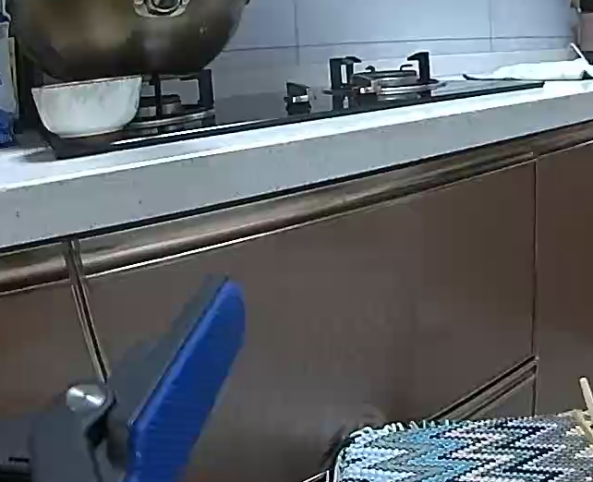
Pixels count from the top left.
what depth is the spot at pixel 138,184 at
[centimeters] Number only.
43.6
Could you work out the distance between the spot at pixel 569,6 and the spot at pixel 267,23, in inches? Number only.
41.3
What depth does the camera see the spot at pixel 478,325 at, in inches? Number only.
27.5
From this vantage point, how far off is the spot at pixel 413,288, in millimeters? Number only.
621
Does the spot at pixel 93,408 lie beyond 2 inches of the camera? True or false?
true
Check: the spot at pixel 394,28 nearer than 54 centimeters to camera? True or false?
false
